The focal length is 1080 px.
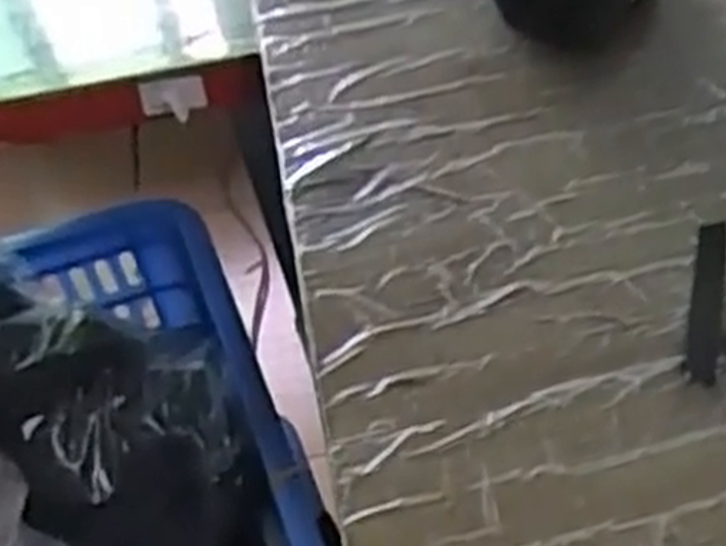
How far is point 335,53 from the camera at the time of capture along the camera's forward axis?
0.647 m

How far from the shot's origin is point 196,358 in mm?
773

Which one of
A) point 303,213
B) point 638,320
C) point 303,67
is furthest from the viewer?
point 303,67

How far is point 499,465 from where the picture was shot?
0.452 m

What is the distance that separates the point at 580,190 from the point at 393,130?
0.364 feet

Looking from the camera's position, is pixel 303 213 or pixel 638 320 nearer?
pixel 638 320

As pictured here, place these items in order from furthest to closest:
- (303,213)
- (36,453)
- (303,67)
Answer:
(36,453) → (303,67) → (303,213)

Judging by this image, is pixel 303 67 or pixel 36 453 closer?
pixel 303 67

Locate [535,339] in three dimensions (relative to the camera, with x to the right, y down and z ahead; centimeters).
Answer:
(7.9, 3.1, 49.3)

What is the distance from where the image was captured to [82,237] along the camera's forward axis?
0.886m

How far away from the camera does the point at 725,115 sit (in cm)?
57.9

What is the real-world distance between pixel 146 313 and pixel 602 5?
0.470 meters

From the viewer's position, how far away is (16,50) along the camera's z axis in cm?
125.9

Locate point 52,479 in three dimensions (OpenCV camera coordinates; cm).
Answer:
(-19.3, 13.1, 72.4)

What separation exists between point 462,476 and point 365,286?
115 millimetres

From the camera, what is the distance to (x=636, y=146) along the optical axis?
569 mm

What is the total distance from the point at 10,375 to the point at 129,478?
0.106 meters

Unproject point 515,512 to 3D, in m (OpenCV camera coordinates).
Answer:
(0.062, 0.098, 0.436)

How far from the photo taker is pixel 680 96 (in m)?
0.585

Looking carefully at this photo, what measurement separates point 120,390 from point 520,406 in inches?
14.06

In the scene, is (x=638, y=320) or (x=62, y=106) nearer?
(x=638, y=320)

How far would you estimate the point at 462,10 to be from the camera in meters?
0.664

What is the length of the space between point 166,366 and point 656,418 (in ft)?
1.314
